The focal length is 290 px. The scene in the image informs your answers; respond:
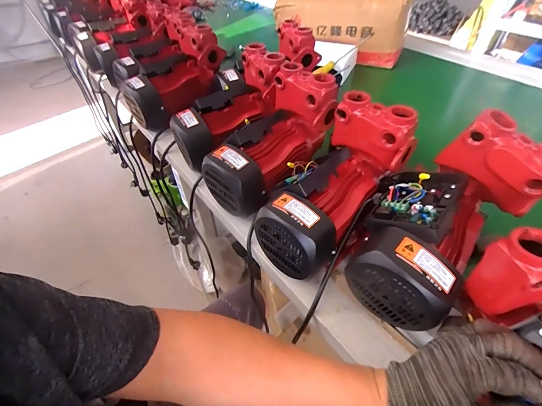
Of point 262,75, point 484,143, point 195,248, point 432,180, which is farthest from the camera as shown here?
point 195,248

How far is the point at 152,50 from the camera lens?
2.589 feet

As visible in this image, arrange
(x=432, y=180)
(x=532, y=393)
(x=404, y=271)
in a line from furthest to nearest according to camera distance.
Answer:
1. (x=432, y=180)
2. (x=404, y=271)
3. (x=532, y=393)

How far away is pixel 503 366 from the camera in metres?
0.244

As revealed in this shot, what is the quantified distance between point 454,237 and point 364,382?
0.677 feet

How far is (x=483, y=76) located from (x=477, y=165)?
2469 millimetres

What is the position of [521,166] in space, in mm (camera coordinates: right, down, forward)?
(297, -43, 340)

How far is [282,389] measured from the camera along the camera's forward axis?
0.975ft

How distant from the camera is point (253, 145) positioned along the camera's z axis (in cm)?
49.5

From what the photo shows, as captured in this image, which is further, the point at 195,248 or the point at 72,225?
the point at 72,225

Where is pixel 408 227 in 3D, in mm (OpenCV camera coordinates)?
(162, 29, 339)

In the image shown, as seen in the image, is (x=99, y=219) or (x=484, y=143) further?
(x=99, y=219)

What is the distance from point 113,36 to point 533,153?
1089 mm

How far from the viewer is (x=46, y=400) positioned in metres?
0.216

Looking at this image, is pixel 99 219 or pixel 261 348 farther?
pixel 99 219

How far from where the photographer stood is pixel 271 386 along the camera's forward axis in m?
0.297

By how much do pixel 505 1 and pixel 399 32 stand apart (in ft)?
5.863

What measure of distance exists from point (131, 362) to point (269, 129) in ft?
1.332

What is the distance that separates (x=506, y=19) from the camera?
196.1 cm

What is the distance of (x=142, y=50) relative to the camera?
787 millimetres

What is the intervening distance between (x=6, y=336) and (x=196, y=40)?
25.58 inches

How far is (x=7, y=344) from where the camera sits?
20.1cm

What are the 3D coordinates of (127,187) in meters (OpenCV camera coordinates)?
(-0.727, -0.081, 1.456)
